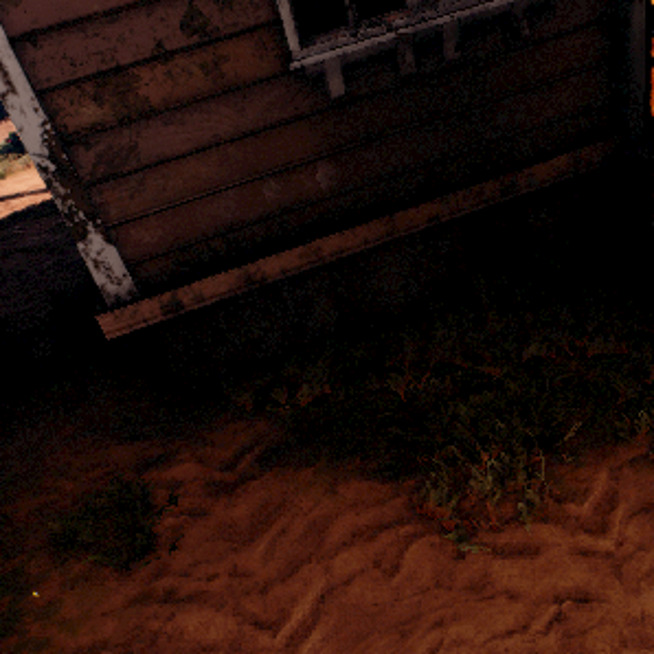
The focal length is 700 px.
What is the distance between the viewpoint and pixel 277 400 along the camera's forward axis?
4270mm

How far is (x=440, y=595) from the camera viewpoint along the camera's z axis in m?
2.64

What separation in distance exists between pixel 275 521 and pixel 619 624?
1678mm

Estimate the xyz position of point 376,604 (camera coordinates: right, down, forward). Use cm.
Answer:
(20, 115, 272)

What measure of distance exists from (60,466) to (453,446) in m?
2.43

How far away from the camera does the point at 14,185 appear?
11.4 meters

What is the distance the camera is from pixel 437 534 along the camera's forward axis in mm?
2966

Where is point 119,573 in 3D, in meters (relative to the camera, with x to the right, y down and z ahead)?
(-0.99, 1.20, 3.34)

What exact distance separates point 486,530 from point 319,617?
2.66ft

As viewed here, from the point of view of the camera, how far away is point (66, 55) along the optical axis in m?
3.68

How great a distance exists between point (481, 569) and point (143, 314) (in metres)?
2.36

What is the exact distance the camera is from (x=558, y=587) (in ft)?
8.26

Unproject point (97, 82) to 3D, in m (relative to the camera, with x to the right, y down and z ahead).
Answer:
(-1.03, -1.07, 3.75)

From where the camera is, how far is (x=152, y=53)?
3.74m

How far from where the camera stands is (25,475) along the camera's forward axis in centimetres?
434

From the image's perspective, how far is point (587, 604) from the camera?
2.44m

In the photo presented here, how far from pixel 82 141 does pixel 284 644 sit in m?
2.60
